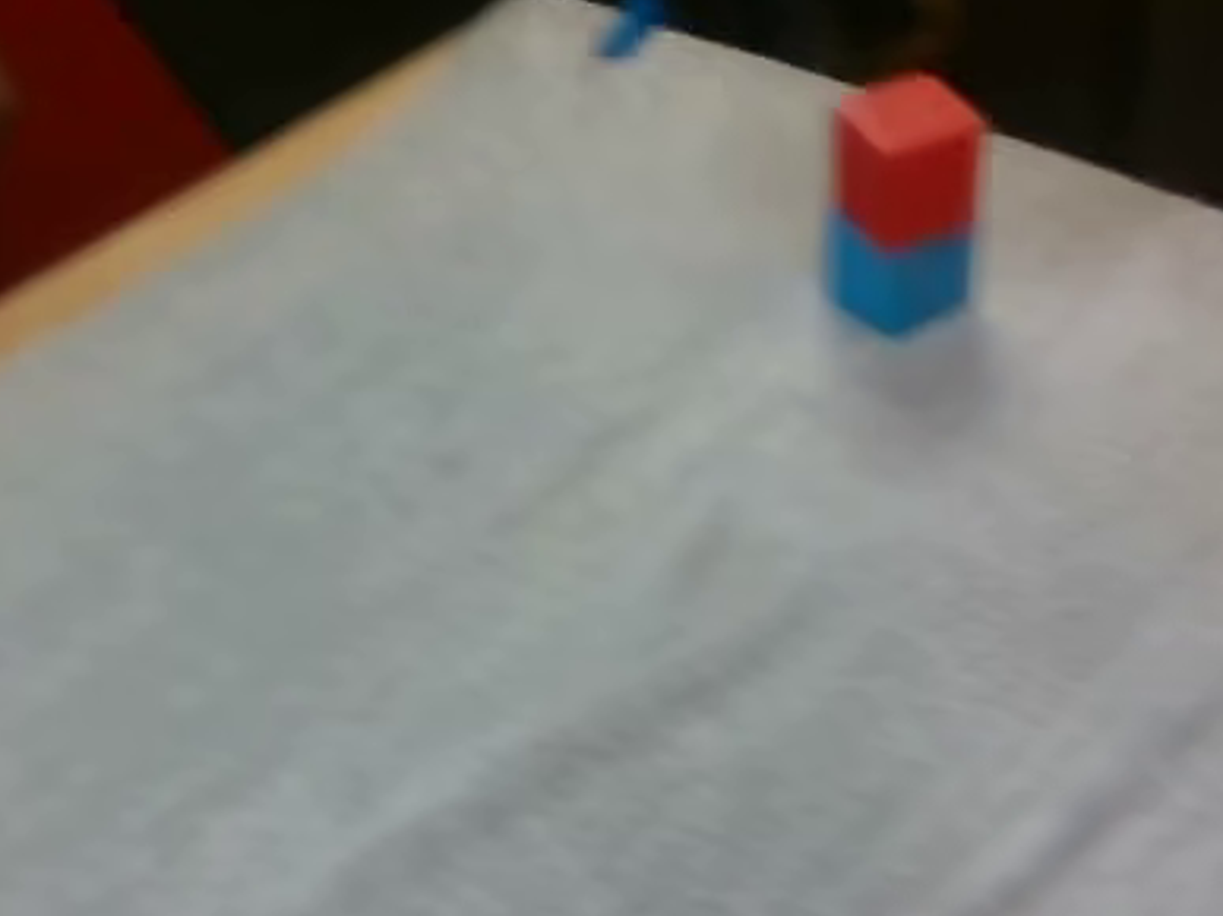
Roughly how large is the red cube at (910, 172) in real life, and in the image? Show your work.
Actual size ≈ 5.9 cm
Endpoints: (910, 77), (910, 244)
Size in pixels = 244 − 77 = 167 px
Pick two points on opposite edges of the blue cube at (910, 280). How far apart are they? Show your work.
Actual size ≈ 5.2 cm
Endpoints: (830, 265), (970, 292)
Size in pixels = √((970 − 830)² + (292 − 265)²) = 143 px
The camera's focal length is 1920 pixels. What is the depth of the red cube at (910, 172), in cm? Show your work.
Distance from the camera = focal length × actual size ÷ size in pixels = 1920 × 5.9 ÷ 167 = 67.8 cm
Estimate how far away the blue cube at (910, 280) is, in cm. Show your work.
Distance from the camera = focal length × actual size ÷ size in pixels = 1920 × 5.2 ÷ 143 = 69.8 cm
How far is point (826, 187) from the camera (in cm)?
79.0
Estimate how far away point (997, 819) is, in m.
0.544
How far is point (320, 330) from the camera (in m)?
0.757
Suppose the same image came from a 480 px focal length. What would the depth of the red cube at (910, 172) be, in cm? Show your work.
Distance from the camera = focal length × actual size ÷ size in pixels = 480 × 5.9 ÷ 167 = 17.0 cm
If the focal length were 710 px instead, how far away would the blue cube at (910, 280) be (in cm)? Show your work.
Distance from the camera = focal length × actual size ÷ size in pixels = 710 × 5.2 ÷ 143 = 25.8 cm
